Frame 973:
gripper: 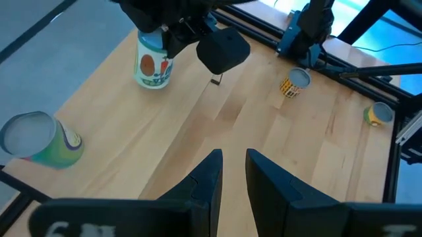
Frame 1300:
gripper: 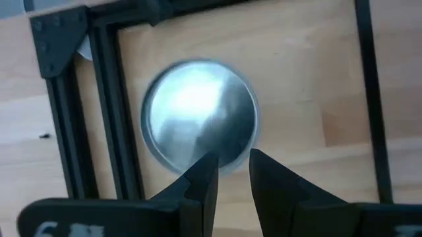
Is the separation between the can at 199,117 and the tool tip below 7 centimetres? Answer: no
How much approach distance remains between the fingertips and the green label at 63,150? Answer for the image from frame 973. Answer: Estimated 15.8 centimetres.
